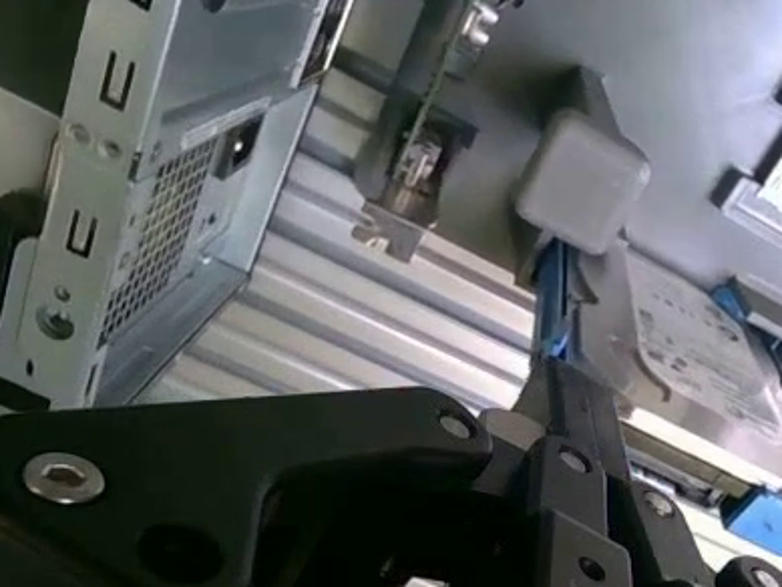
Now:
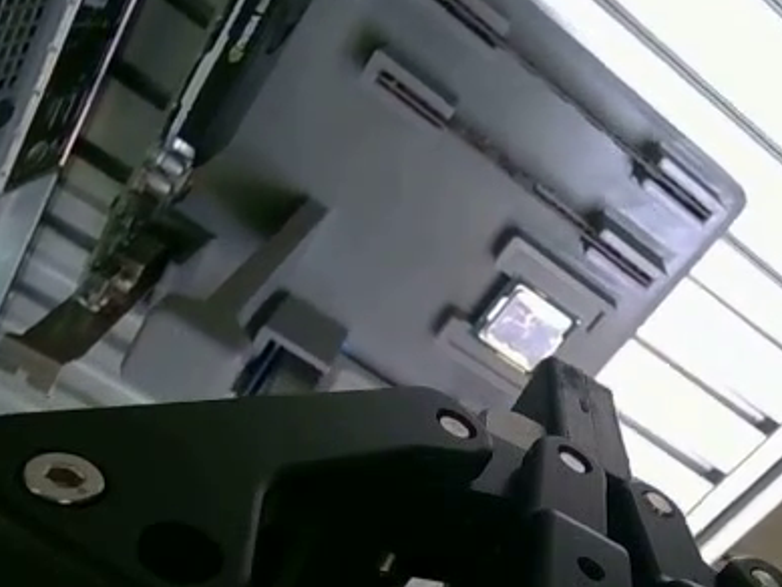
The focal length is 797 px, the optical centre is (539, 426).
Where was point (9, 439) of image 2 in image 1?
on the gripper
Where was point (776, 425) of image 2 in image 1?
out of view
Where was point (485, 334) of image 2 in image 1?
[777, 191]
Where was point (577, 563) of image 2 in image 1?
on the gripper
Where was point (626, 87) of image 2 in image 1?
out of view
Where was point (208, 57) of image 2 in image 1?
out of view
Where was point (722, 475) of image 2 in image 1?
out of view
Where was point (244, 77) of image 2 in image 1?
out of view
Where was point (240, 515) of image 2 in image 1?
on the gripper
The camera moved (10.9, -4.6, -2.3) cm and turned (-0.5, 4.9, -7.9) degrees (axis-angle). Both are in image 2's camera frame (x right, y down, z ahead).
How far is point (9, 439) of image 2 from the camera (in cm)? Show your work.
Same point in image 1: it moves with the camera, so can't triangulate
Depth ~ 7.1 cm
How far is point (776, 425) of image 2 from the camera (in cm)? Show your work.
Same point in image 1: out of view, so can't triangulate
Depth ~ 40.9 cm
